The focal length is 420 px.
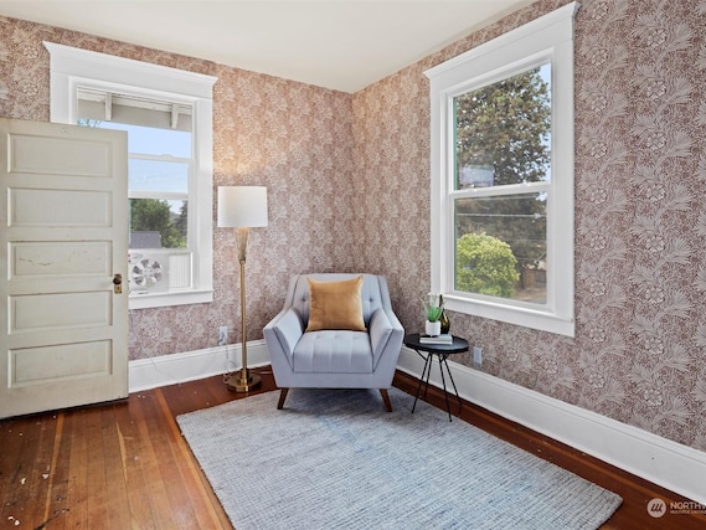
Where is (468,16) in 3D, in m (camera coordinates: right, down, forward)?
(0.74, -1.60, 2.74)

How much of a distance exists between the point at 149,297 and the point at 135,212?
661 millimetres

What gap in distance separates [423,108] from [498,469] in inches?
102

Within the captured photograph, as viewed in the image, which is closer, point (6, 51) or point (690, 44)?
point (690, 44)

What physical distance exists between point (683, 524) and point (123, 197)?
3527mm

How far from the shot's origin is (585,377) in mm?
2377

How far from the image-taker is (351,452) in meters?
2.28

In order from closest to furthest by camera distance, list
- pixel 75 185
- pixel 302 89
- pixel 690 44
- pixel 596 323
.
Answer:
pixel 690 44, pixel 596 323, pixel 75 185, pixel 302 89

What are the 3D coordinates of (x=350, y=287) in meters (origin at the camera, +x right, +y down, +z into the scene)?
(-0.02, 0.17, 3.25)

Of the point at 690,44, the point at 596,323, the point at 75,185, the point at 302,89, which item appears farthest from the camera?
the point at 302,89

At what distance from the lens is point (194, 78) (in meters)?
3.32

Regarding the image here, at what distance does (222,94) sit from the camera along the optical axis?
11.4 ft

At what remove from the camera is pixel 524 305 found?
2742mm

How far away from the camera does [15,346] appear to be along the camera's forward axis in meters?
2.62

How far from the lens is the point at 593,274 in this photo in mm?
2321

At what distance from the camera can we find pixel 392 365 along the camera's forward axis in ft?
8.90

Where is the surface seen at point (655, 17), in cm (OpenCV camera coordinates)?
(143, -117, 203)

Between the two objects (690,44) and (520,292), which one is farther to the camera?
(520,292)

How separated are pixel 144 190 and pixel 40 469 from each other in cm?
199

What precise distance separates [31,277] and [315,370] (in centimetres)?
192

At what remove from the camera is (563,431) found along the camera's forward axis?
2451 mm

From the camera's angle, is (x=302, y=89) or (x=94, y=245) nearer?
(x=94, y=245)

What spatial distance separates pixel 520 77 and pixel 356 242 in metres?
2.05
